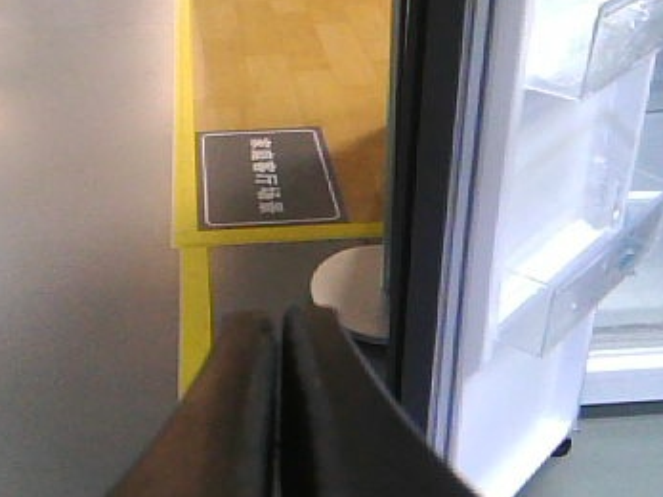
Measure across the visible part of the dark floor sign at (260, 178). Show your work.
True size: about 28.8 cm
Opposite edges: (200, 180), (331, 176)
Apparent size = sqrt((331 - 200)^2 + (180 - 176)^2) = 131 px
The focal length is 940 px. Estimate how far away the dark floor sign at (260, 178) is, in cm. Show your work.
Distance = focal length * true size / apparent size = 940 * 28.8 / 131 = 206.7 cm
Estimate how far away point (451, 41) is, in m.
0.793
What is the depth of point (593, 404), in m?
1.432
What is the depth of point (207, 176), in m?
2.079
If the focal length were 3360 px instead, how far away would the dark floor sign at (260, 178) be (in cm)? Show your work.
Distance = focal length * true size / apparent size = 3360 * 28.8 / 131 = 738.7 cm
